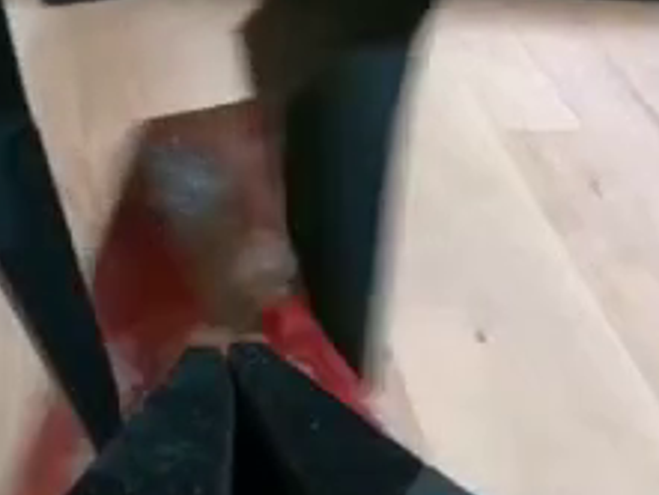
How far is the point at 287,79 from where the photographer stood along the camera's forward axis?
0.536ft

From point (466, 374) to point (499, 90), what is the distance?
0.567 feet

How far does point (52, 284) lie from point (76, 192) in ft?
0.73

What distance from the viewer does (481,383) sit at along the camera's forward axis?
0.34m

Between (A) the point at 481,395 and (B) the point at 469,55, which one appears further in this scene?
(B) the point at 469,55

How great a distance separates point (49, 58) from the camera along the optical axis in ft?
1.29

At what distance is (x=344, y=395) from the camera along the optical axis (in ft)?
0.48

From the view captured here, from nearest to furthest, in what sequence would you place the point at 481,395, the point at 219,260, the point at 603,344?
the point at 219,260
the point at 481,395
the point at 603,344

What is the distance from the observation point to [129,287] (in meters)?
0.15

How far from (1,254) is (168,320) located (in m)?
0.03

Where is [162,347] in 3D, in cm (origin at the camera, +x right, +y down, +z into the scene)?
(-2.6, 1.6, 14.9)

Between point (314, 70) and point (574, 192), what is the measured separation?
29.6 cm

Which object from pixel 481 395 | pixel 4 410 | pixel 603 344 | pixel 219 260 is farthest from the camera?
pixel 603 344

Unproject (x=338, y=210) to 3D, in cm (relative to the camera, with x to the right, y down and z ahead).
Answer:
(0.1, -0.6, 15.3)

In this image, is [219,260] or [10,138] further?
[219,260]

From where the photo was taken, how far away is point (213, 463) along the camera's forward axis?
2.97 inches

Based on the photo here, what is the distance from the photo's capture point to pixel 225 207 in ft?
0.53

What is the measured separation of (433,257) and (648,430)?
92 millimetres

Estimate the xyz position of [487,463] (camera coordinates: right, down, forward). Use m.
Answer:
(0.047, 0.068, 0.321)

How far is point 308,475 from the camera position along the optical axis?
0.246 feet

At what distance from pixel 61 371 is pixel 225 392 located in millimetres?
51

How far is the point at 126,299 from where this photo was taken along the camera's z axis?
0.507ft
